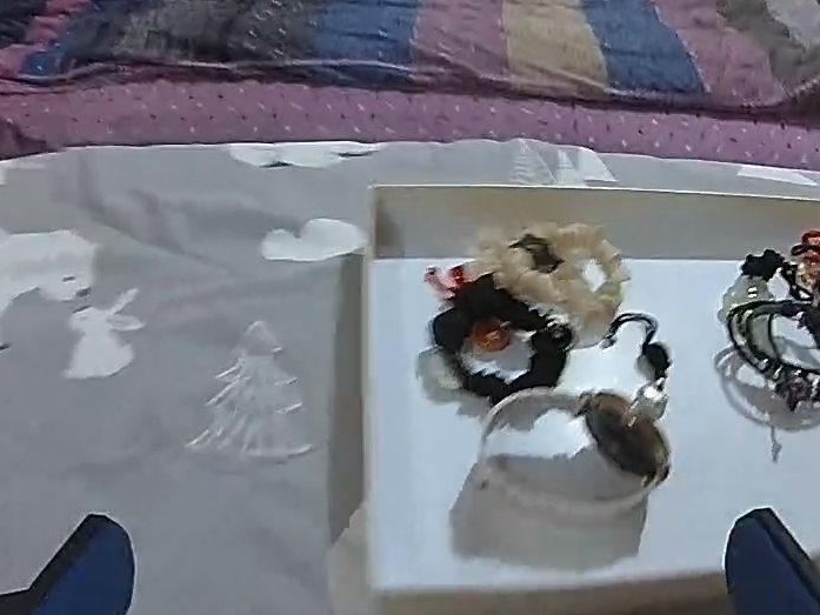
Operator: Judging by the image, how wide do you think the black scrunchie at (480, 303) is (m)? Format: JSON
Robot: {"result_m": 0.06}
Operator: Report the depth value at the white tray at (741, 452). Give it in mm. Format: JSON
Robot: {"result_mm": 315}
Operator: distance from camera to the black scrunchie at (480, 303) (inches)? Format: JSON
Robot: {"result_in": 14}
